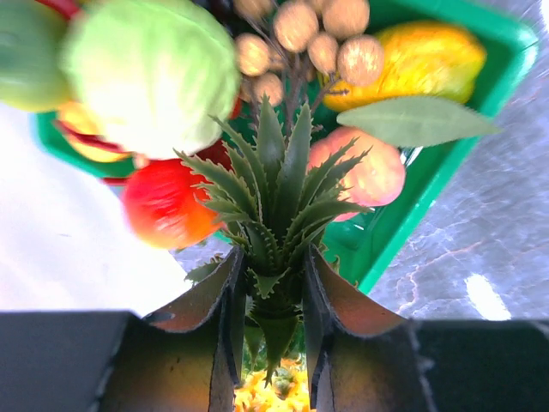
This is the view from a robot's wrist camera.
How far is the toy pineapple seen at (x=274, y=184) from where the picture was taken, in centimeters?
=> 13.1 cm from the camera.
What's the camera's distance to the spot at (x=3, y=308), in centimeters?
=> It's about 36.2 cm away.
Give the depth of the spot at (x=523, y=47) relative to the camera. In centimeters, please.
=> Close to 18.7 cm.
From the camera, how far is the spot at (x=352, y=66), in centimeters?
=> Looks like 20.0 cm.
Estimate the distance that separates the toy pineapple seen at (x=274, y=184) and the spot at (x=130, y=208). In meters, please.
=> Just about 0.148 m.
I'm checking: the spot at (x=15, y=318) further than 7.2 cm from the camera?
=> Nope
